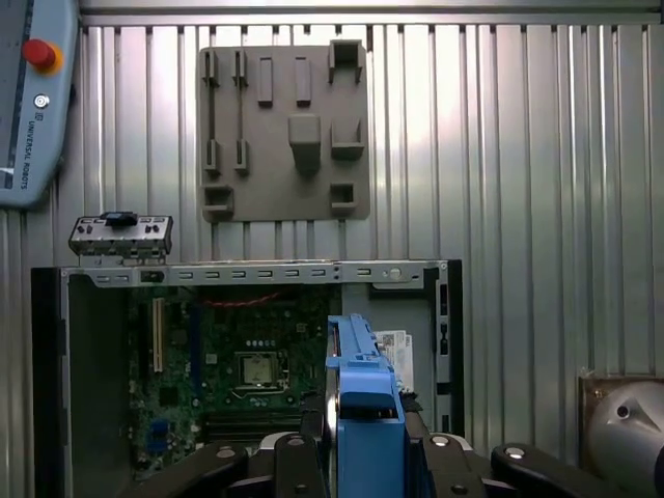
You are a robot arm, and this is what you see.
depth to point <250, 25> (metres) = 0.518
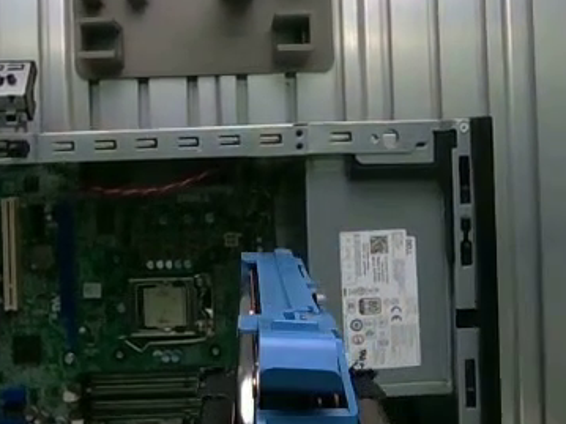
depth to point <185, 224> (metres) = 0.484
